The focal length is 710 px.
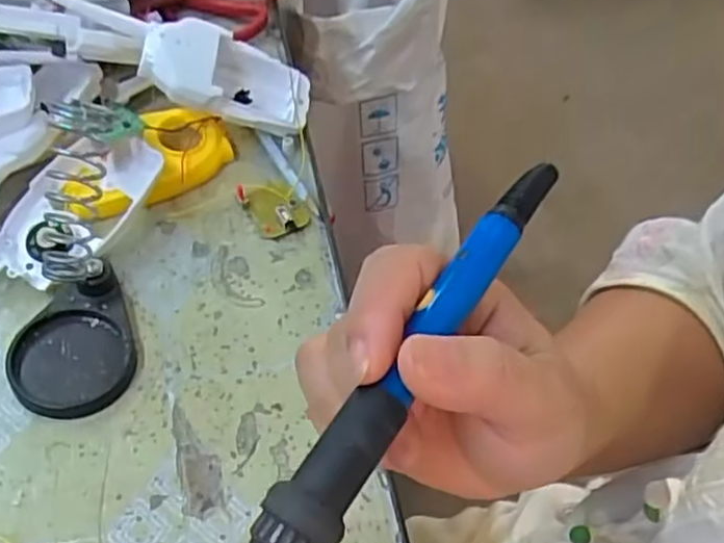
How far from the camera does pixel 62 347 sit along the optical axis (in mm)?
374

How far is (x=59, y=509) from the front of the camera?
0.316 metres

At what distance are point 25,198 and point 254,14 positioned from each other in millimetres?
245

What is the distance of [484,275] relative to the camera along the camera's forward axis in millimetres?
214

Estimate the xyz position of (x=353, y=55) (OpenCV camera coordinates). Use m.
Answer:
(-0.015, -0.201, 0.736)

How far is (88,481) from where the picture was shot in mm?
327

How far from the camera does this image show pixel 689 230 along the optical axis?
1.237 feet

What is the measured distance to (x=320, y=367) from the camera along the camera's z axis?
221 mm

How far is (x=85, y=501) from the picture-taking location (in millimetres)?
319

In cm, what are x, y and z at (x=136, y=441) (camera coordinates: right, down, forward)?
(-11.6, 8.7, 34.4)

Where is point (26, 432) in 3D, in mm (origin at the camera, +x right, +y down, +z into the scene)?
(-174, 83, 342)

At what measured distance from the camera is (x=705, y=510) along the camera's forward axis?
0.236 m

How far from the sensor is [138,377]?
0.369 m

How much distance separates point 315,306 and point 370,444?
8.96 inches
